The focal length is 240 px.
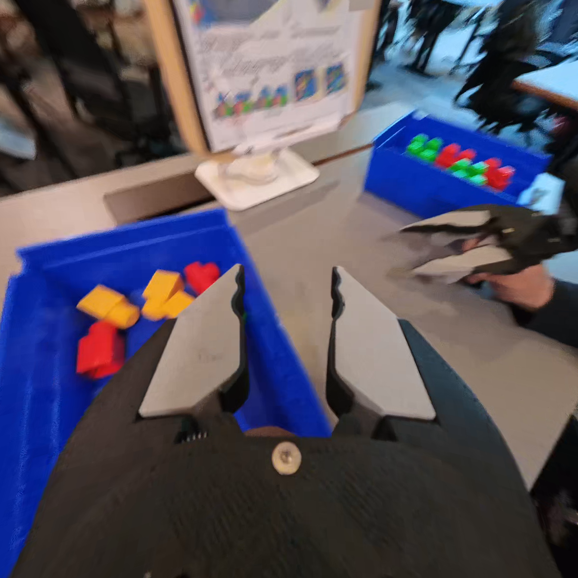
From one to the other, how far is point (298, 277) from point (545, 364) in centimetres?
36.3

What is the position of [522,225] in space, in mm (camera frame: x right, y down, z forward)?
(285, -77, 295)

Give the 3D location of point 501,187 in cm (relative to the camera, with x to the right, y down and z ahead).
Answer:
(42.3, -20.2, 48.2)

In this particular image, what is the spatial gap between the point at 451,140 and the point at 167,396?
2.314 ft

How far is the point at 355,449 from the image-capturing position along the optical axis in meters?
0.051

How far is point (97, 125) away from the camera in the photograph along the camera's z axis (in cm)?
132.5

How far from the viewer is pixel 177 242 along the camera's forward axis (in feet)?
1.011

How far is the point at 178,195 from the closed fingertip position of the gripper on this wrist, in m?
0.408

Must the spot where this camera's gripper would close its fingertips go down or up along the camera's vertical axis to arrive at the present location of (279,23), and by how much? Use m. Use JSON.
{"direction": "up", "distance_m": 0.307}

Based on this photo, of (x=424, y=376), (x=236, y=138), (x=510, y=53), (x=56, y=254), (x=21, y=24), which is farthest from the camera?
(x=21, y=24)

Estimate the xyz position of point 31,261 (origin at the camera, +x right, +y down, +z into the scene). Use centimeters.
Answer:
(-26.5, -2.9, 24.9)

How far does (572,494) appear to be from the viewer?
0.372 m

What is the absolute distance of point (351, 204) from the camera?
495 mm

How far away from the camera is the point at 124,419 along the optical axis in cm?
6.0

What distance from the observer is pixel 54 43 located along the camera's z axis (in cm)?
109.8

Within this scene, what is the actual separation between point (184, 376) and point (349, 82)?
1.696 feet

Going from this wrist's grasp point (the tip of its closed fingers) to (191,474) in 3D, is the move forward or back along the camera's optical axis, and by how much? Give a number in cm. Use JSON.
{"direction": "back", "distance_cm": 10.5}

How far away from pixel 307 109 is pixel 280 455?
458 mm

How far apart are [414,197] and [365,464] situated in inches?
20.54

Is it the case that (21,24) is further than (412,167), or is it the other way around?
(21,24)

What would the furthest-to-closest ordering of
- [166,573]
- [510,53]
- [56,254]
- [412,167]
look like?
1. [510,53]
2. [412,167]
3. [56,254]
4. [166,573]

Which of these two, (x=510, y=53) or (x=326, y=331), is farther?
(x=510, y=53)

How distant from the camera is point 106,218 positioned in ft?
1.356

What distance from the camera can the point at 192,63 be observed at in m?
0.264

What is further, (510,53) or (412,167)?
(510,53)

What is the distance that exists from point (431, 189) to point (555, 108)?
157.7cm

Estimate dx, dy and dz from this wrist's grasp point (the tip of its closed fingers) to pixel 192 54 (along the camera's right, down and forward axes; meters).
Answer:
(-0.103, -0.237, 0.107)
